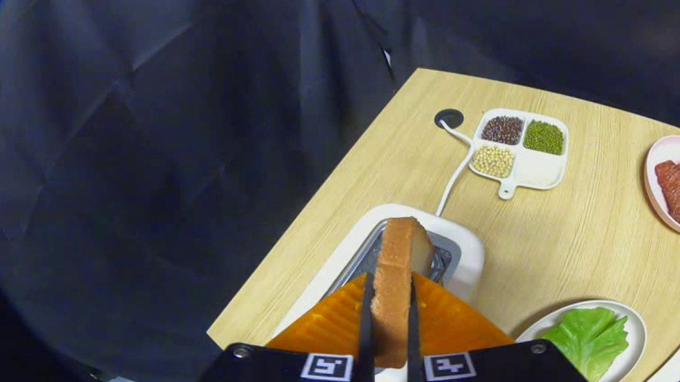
The surface at (173, 168) lies at roughly 0.699 m from the camera.
The distance from the camera to the surface at (302, 260) is 0.483 m.
Seen from the camera, the surface at (534, 282) lies at a depth of 0.312 m.
The surface at (391, 9) has a depth from the camera of 0.728 m.
Out of the surface at (186, 280) and the surface at (274, 259), the one further from the camera is the surface at (186, 280).
The camera sees the surface at (552, 15) at a depth of 0.390 m.
A straight line from the surface at (186, 280) to the surface at (173, 168) would be 0.370 m long.
